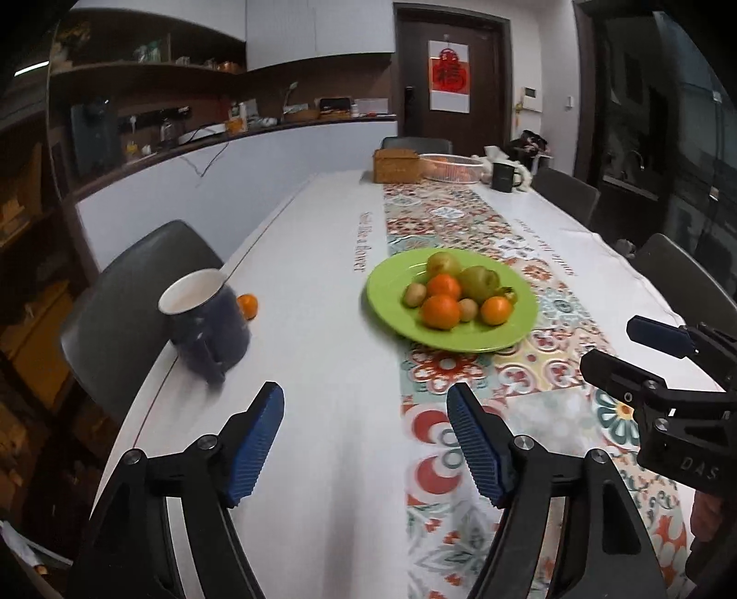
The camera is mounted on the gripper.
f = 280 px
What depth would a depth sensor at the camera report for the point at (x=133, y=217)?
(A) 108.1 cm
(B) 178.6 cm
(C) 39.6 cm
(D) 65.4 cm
(D) 65.4 cm
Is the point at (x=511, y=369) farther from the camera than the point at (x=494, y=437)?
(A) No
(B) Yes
(B) Yes
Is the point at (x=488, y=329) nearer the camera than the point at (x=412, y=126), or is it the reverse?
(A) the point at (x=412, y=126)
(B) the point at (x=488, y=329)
(B) the point at (x=488, y=329)
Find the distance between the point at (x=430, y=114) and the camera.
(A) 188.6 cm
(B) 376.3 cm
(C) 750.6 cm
(A) 188.6 cm
